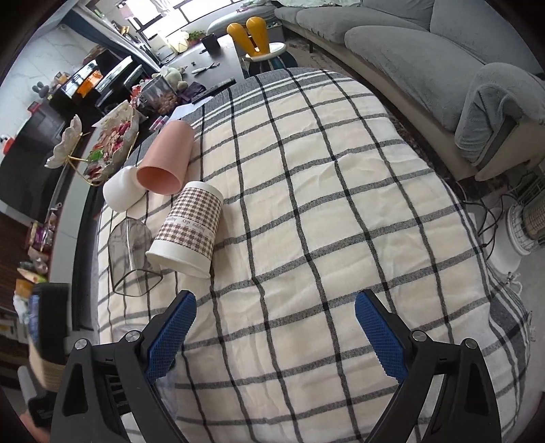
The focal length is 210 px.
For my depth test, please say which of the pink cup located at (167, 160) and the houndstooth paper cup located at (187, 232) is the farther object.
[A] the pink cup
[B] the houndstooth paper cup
A
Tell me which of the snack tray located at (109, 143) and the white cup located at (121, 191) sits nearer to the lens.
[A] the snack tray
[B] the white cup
B
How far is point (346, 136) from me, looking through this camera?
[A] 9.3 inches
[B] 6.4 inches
A
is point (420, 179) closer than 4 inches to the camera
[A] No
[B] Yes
A
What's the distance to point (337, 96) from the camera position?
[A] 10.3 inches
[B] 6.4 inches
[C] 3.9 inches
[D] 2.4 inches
A
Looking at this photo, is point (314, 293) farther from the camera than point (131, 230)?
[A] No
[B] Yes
A
